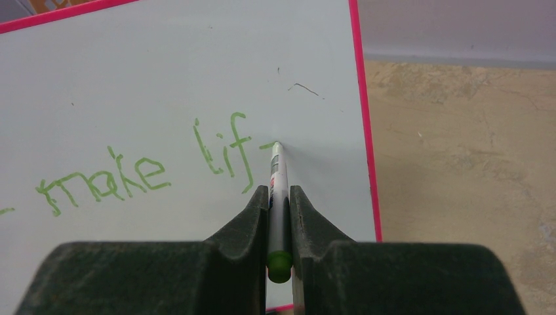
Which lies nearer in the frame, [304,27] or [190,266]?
[190,266]

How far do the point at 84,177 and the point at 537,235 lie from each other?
45.1cm

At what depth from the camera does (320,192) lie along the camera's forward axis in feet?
0.767

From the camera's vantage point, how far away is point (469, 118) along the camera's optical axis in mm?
397

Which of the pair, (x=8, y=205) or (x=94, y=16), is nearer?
(x=94, y=16)

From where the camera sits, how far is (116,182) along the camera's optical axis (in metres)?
0.227

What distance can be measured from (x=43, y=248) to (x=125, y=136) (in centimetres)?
13.4

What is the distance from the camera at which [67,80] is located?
19.9 cm

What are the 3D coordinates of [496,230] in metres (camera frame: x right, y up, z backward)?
(0.241, -0.076, -0.318)

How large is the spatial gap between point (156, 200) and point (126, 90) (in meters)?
0.089

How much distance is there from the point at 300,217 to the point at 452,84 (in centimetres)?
43.8

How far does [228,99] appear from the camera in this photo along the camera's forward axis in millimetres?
206

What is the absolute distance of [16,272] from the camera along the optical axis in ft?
0.831

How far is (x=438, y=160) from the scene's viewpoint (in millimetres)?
372

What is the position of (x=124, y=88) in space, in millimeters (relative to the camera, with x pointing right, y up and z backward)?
(-113, 53, -202)

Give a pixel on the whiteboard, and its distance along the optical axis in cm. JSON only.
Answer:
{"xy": [164, 73], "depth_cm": 19.9}

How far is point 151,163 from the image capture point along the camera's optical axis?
0.731ft
